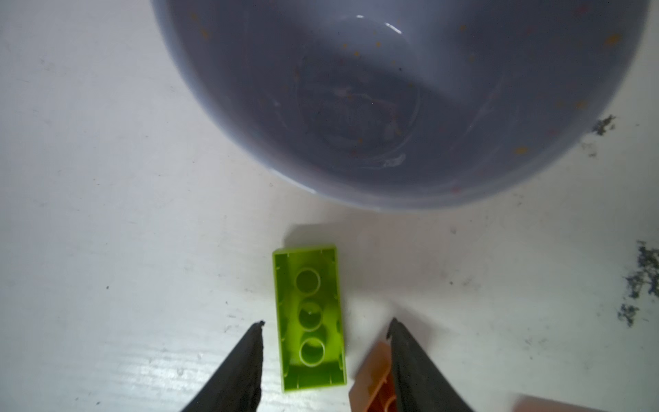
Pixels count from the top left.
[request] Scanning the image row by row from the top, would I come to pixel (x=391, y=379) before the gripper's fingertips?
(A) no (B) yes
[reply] (A) no
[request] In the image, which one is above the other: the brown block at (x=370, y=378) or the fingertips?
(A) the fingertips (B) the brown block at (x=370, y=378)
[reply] (A) the fingertips
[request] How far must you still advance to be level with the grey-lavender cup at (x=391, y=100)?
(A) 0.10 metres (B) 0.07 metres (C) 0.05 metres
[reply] (B) 0.07 metres
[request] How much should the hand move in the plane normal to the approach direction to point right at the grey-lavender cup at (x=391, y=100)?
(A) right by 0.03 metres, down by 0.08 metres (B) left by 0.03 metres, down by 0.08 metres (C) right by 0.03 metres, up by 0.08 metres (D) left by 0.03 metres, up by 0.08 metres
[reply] (C) right by 0.03 metres, up by 0.08 metres
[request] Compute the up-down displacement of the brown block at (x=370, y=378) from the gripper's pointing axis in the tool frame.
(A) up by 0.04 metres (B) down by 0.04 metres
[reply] (B) down by 0.04 metres
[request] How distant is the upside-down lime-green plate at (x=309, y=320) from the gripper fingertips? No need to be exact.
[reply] 0.02 metres.
